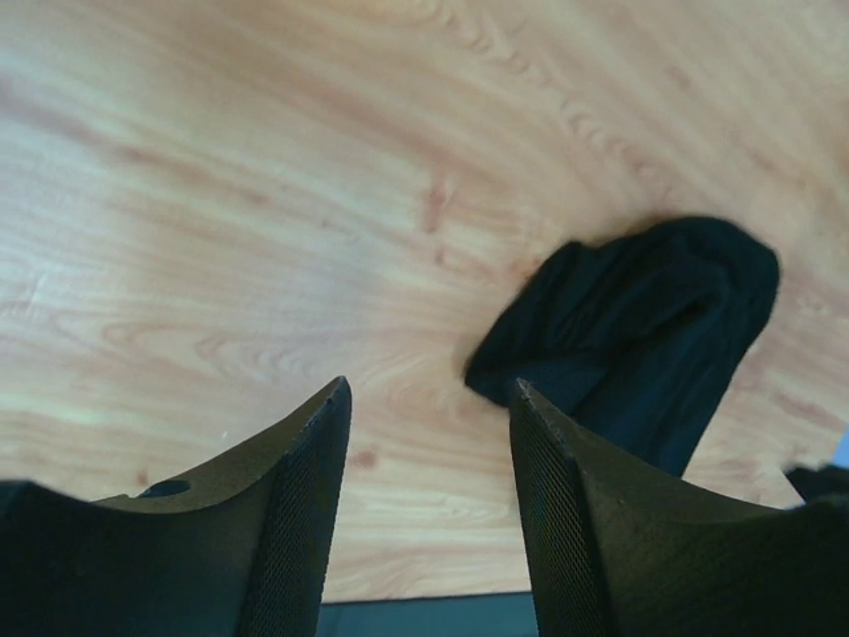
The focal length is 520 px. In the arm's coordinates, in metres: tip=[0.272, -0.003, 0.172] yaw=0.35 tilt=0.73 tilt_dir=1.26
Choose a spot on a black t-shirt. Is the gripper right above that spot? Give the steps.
Black t-shirt: at (637, 312)
Going straight down, the gripper lands at: (291, 282)
Error right in the picture ~ 0.240 m
Error up in the picture ~ -0.042 m
Picture right, in the arm's axes = (cos(yaw), sin(yaw)) = (cos(0.35), sin(0.35)) = (0.939, 0.343)
Picture up, in the arm's axes = (-sin(yaw), cos(yaw)) = (-0.343, 0.939)
Move = error right * picture right + error up * picture up = 0.240 * (0.939, 0.343) + (-0.042) * (-0.343, 0.939) = (0.240, 0.043) m
Target = tip + move = (0.272, -0.003) + (0.240, 0.043) = (0.512, 0.040) m
Distance to move = sqrt(0.240**2 + 0.043**2) = 0.244 m
Lined up (within 0.02 m)? 0.244 >= 0.02, so no
